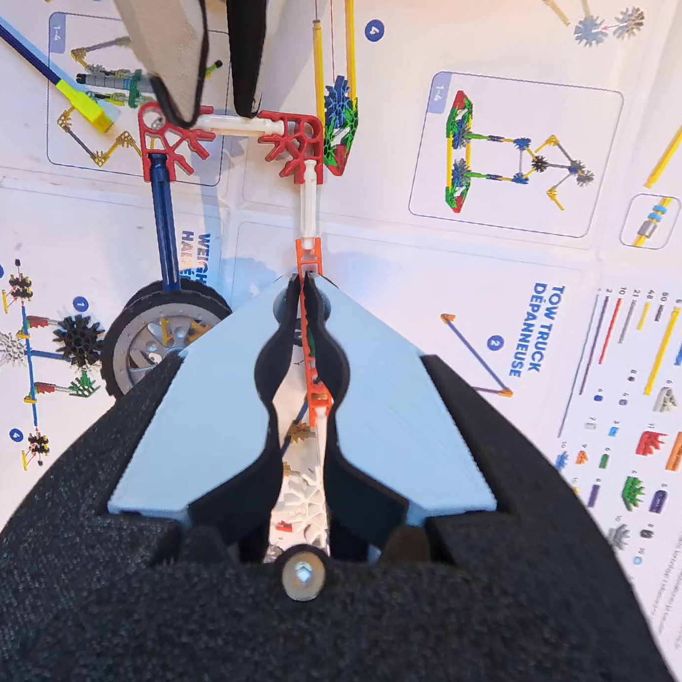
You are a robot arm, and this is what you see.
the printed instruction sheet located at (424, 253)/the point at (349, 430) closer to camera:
The point at (349, 430).
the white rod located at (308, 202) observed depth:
14.6 cm.
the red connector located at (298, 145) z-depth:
14.3 cm.
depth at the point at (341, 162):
15.0 cm.
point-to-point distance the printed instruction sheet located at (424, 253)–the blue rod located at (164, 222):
9.9 cm.
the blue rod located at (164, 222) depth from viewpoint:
13.5 cm.
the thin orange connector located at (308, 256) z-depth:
15.3 cm.
